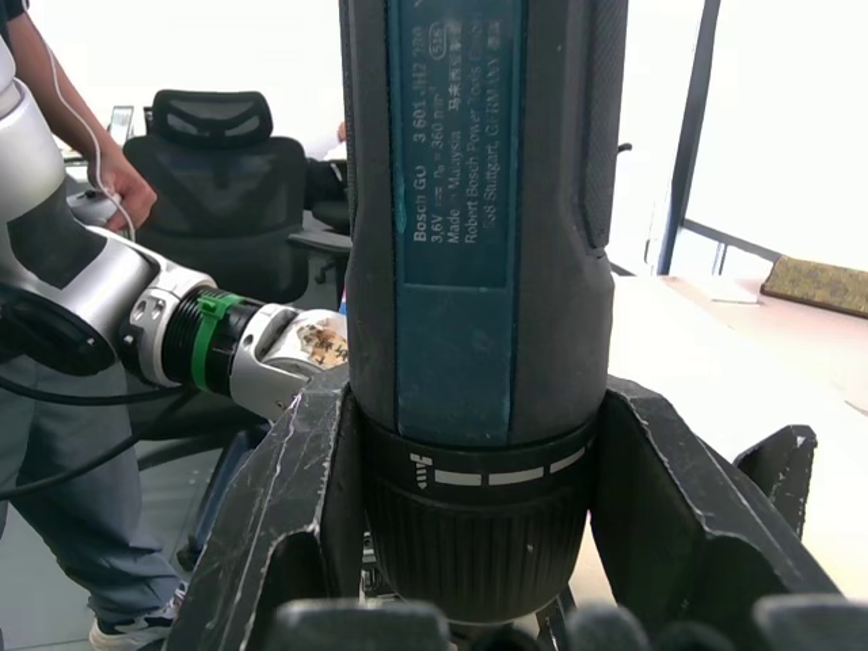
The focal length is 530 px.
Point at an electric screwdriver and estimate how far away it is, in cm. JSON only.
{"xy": [483, 102], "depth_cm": 5.9}
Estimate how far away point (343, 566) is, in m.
0.063
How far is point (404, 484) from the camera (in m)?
0.074
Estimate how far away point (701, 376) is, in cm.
43.7
